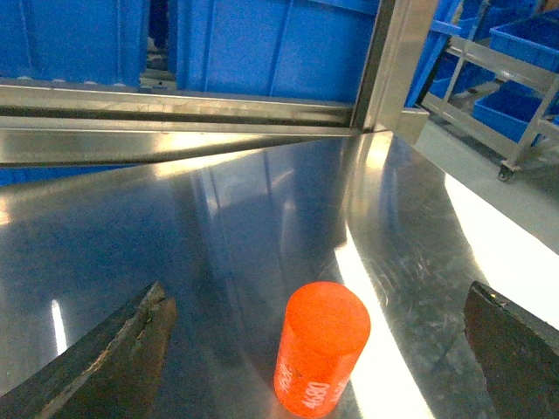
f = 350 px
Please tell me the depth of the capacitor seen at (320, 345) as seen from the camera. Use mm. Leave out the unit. 176
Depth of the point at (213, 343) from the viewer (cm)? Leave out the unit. 26.0
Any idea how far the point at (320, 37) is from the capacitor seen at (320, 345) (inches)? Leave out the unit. 18.9
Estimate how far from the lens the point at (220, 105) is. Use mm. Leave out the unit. 491
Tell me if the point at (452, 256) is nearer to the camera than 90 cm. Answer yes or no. Yes
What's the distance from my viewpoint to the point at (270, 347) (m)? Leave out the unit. 0.261
